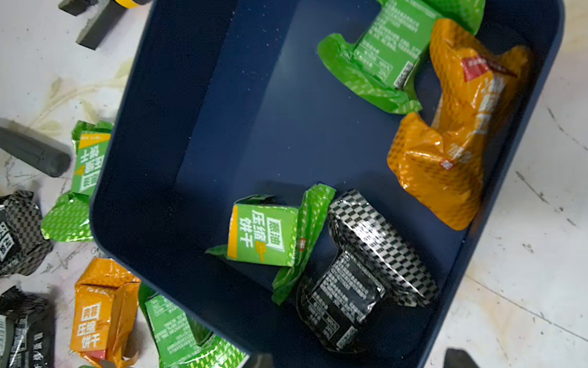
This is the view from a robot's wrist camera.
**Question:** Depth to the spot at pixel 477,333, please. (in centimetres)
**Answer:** 18 centimetres

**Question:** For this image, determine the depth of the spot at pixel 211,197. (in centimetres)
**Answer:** 25 centimetres

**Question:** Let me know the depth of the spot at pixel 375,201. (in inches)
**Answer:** 8 inches

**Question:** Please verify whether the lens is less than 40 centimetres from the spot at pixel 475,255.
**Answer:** Yep

